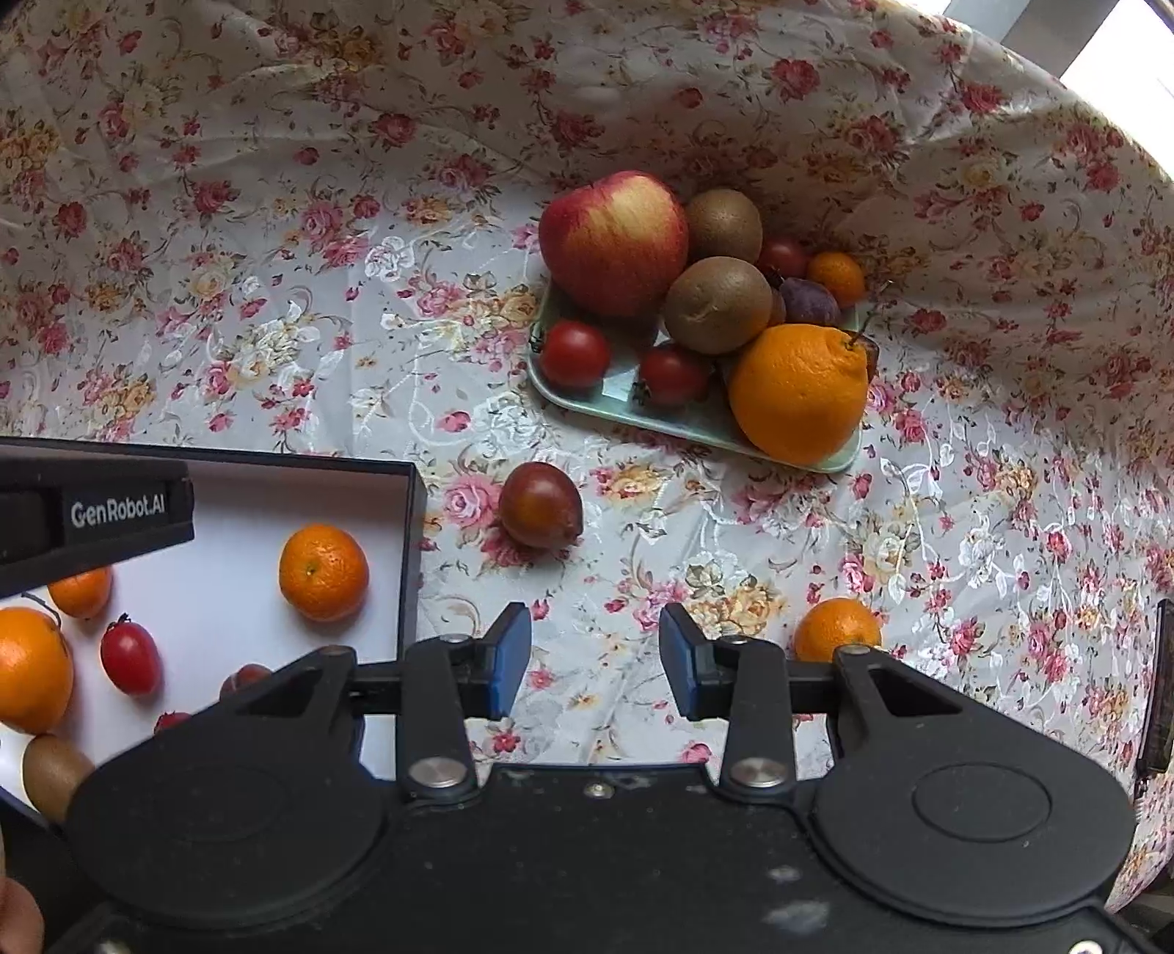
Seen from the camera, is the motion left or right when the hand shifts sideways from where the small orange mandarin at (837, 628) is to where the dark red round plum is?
left
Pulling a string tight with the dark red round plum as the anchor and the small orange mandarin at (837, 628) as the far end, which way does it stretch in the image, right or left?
right
